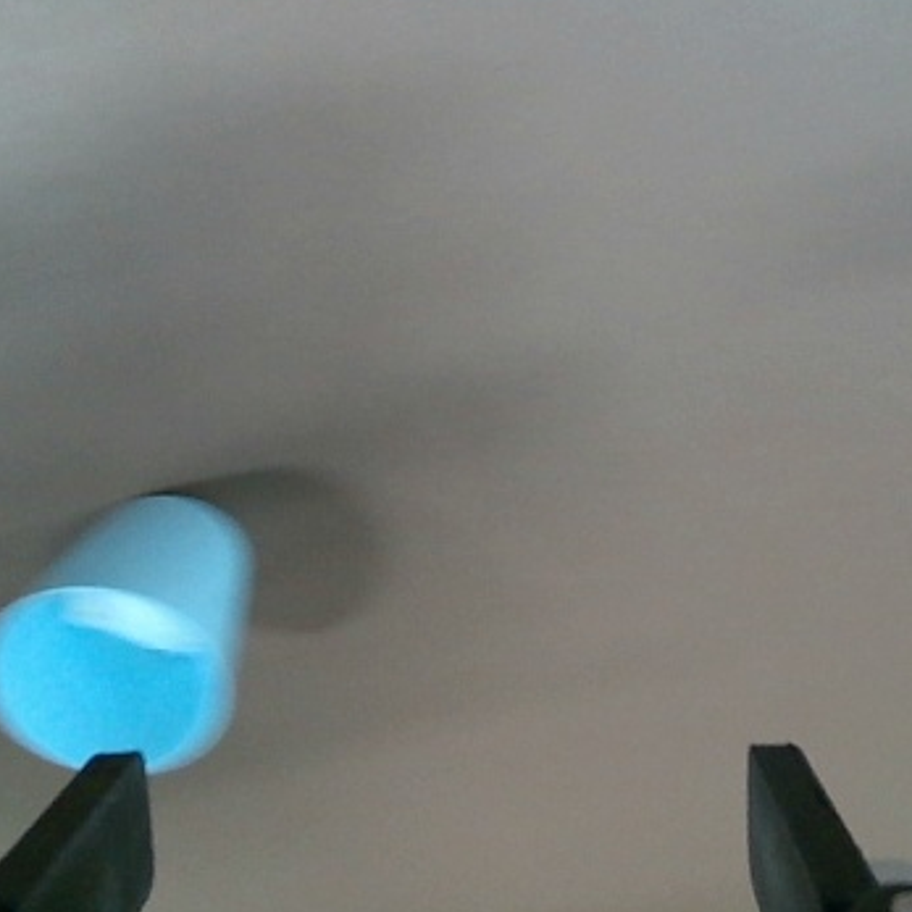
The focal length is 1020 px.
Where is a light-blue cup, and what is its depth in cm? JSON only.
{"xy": [114, 655], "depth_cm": 33.5}
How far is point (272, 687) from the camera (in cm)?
43.5
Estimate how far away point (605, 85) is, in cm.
34.3
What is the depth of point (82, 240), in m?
0.36
